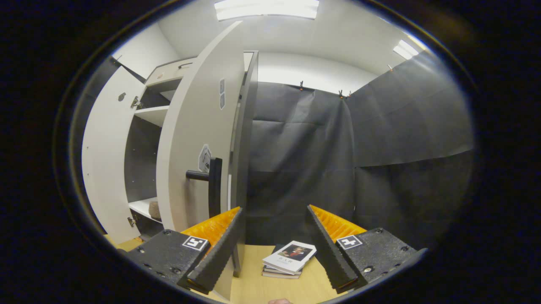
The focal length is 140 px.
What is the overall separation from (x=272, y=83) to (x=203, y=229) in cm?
113.0

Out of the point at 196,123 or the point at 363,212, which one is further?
the point at 363,212

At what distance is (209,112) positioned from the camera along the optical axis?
0.17 metres

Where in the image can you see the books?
[289,258]

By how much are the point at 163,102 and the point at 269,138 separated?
71.2 centimetres

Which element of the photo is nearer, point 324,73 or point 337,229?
point 337,229

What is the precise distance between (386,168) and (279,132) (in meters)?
0.75

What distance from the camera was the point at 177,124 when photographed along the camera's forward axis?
9.4 centimetres

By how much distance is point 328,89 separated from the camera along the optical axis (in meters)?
1.00

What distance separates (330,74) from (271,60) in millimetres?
634

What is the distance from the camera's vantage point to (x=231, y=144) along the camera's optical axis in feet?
1.12

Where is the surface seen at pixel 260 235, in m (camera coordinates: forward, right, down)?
(0.847, -0.080, 0.679)

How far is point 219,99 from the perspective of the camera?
200 millimetres

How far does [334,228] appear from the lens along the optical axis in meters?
0.09

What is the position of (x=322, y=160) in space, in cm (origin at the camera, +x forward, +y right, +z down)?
(90.5, 36.2, 4.2)

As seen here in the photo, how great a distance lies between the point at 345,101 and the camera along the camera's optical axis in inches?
36.72

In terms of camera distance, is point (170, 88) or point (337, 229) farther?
point (170, 88)

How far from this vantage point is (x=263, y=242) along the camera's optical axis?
84.2cm
